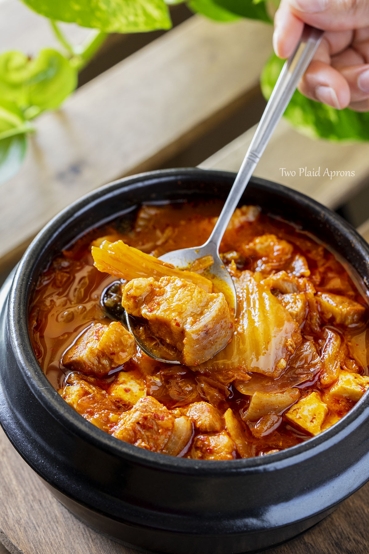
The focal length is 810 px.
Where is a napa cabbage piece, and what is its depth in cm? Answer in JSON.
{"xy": [140, 265], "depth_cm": 32.7}
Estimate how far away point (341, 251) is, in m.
0.36
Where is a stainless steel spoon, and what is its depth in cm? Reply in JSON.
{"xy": [239, 185], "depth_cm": 34.9}
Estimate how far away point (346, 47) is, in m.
0.42
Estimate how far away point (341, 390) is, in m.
0.31
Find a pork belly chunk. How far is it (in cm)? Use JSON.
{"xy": [181, 315], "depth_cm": 30.7}
